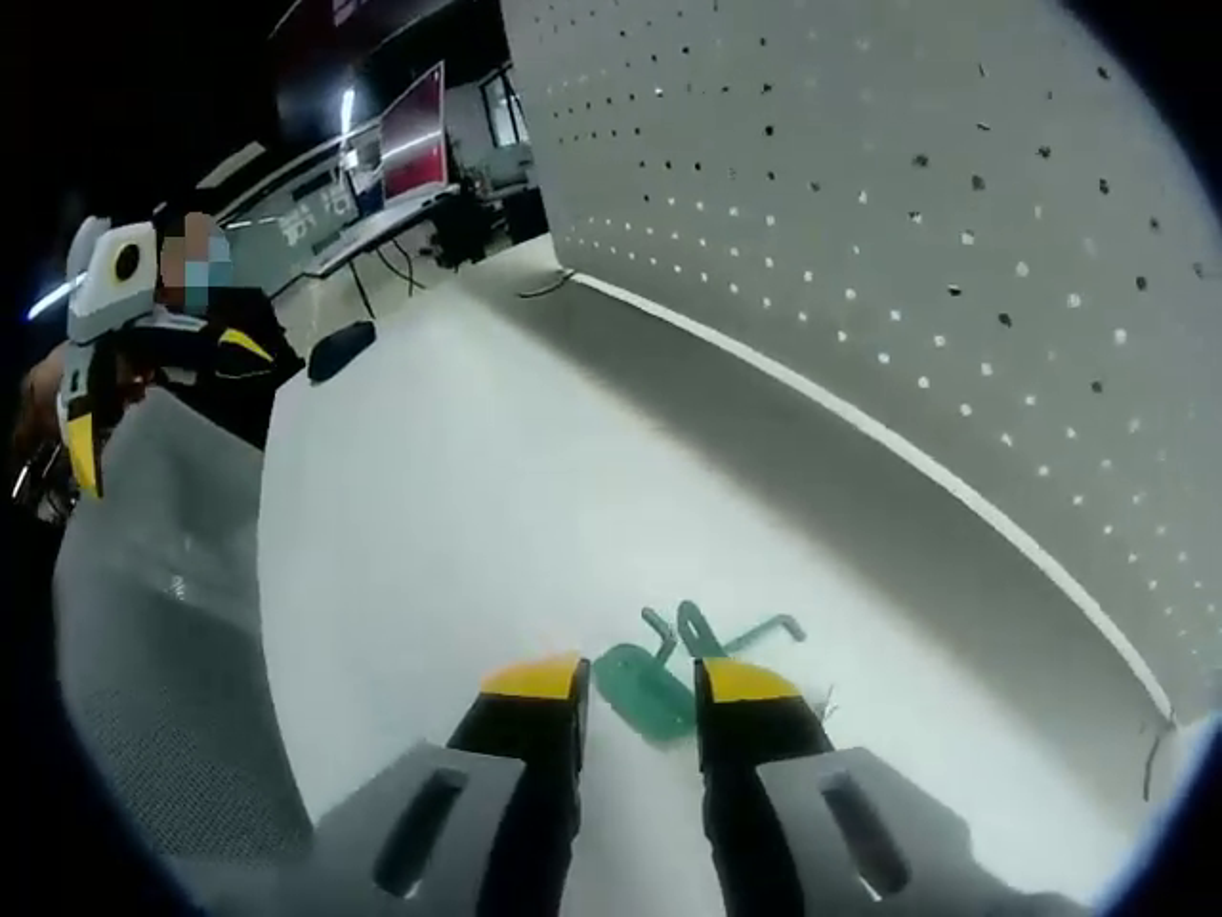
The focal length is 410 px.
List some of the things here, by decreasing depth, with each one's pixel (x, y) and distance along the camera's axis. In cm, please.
black computer mouse: [331, 354]; 35.6 cm
green plastic hook: [697, 637]; 14.7 cm

